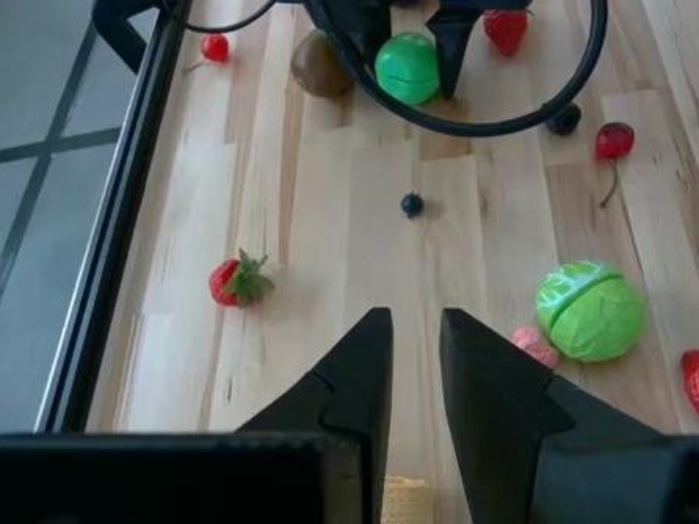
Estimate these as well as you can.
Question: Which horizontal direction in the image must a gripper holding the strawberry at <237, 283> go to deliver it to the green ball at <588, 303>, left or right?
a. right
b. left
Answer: a

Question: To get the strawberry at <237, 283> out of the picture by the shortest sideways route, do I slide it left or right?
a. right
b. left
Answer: b

